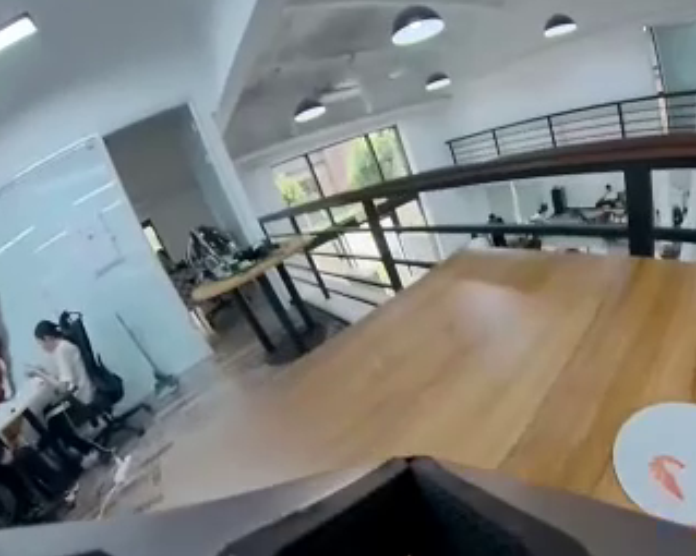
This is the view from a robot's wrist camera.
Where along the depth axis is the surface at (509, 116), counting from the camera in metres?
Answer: 5.18 m.
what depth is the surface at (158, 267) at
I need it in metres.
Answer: 2.56 m.
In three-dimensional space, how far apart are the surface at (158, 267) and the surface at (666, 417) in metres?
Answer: 2.98 m.
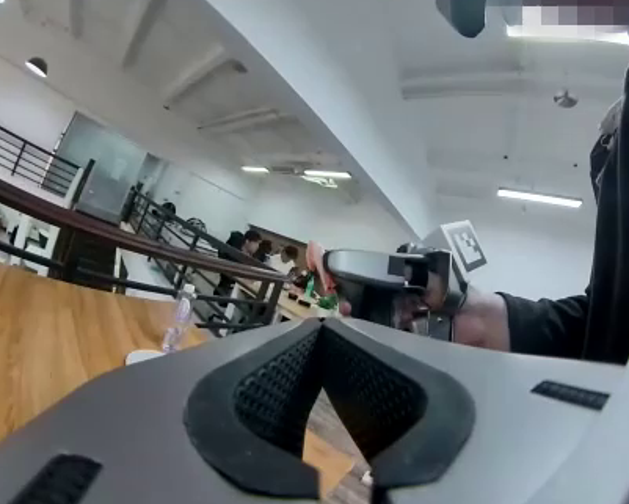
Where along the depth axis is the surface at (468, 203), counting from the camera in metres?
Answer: 3.31 m.
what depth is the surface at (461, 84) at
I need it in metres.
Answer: 1.56 m.
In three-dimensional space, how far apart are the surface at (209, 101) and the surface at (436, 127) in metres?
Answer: 4.01 m.
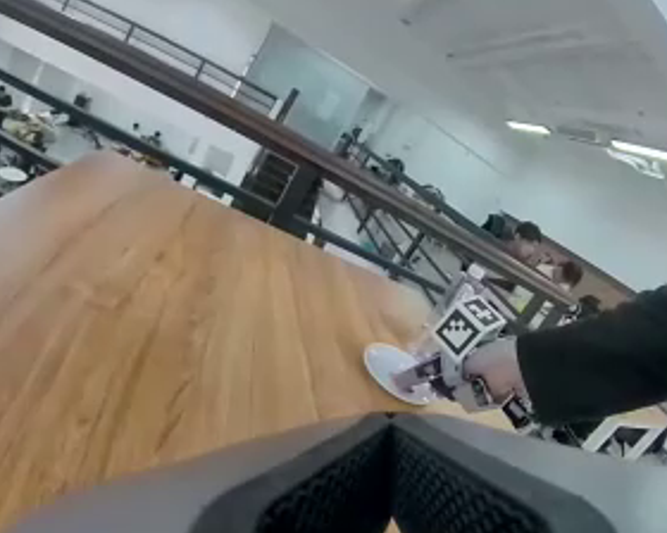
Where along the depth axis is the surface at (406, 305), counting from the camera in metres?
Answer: 0.86 m.
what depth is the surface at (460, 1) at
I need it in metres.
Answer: 3.42 m.
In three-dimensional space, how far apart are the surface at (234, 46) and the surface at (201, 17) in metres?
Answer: 0.65 m.
